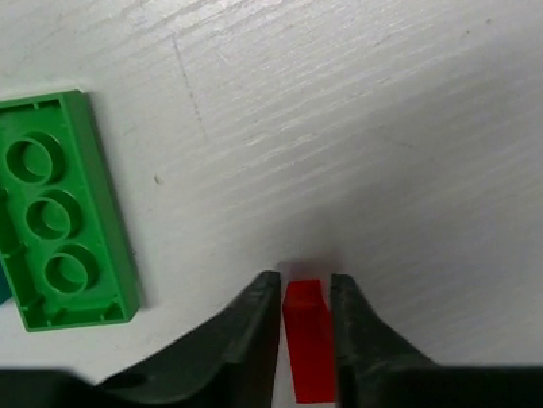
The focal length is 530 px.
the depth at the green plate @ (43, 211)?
Around 152 mm.
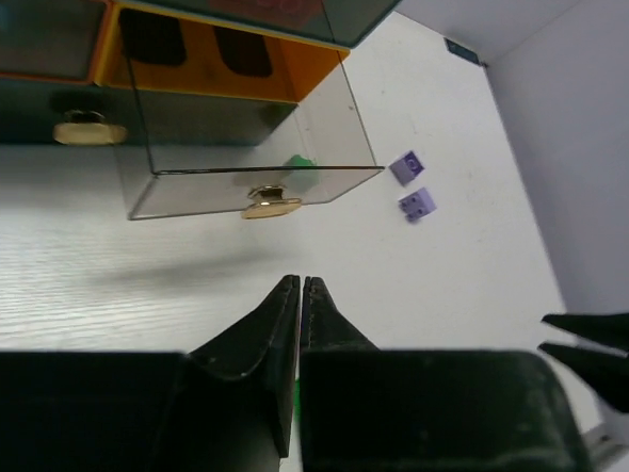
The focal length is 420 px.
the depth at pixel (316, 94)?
Around 341 mm.
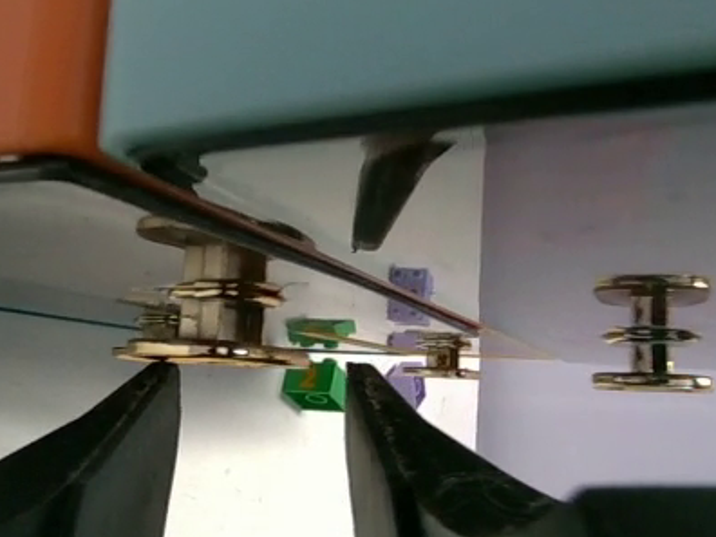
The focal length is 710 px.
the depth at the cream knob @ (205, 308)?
Around 122 mm.
